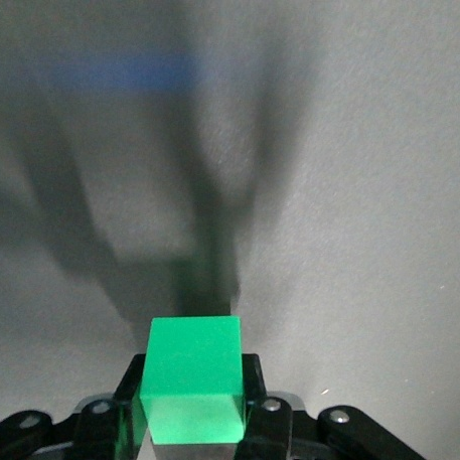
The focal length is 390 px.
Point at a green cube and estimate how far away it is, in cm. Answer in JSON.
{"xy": [192, 376], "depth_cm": 12.9}
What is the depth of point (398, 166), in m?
0.13
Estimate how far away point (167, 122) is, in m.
0.12
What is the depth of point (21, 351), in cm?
18.1
